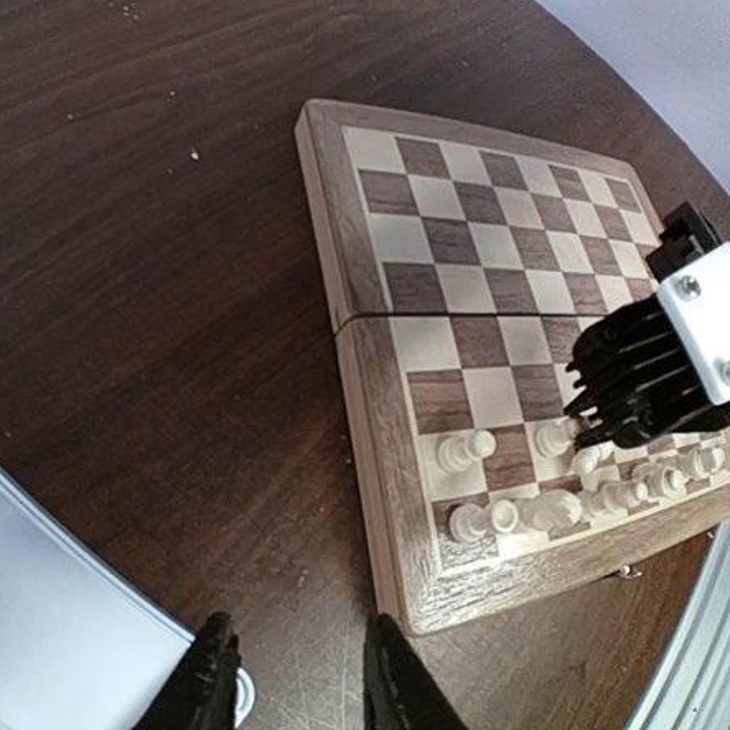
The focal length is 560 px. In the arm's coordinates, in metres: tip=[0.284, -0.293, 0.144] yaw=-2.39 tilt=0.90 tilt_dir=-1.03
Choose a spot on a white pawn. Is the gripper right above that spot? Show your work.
White pawn: pixel (458, 450)
Going straight down, the gripper lands at: (218, 614)
Gap right in the picture ~ 0.100 m
Gap up in the picture ~ 0.071 m
Picture right, in the arm's axes = (cos(yaw), sin(yaw)) = (cos(-2.39), sin(-2.39)) = (-0.731, -0.683)
Picture up, in the arm's axes = (-sin(yaw), cos(yaw)) = (0.683, -0.731)
Move = gap right * picture right + gap up * picture up = 0.100 * (-0.731, -0.683) + 0.071 * (0.683, -0.731) = (-0.025, -0.120) m
Goal = tip + move = (0.284, -0.293) + (-0.025, -0.120) = (0.259, -0.413) m
Length of the move = sqrt((-0.025)**2 + (-0.120)**2) = 0.123 m
Lined up (within 0.02 m)? 0.123 >= 0.02, so no
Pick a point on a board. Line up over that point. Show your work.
Board: pixel (477, 244)
Going straight down, the gripper lands at: (218, 614)
Gap right in the picture ~ 0.127 m
Gap up in the picture ~ 0.187 m
Picture right, in the arm's axes = (cos(yaw), sin(yaw)) = (cos(-2.39), sin(-2.39)) = (-0.731, -0.683)
Picture up, in the arm's axes = (-sin(yaw), cos(yaw)) = (0.683, -0.731)
Move = gap right * picture right + gap up * picture up = 0.127 * (-0.731, -0.683) + 0.187 * (0.683, -0.731) = (0.035, -0.223) m
Goal = tip + move = (0.284, -0.293) + (0.035, -0.223) = (0.319, -0.516) m
Length of the move = sqrt(0.035**2 + (-0.223)**2) = 0.226 m
Lined up already (within 0.02 m)? 0.226 >= 0.02, so no
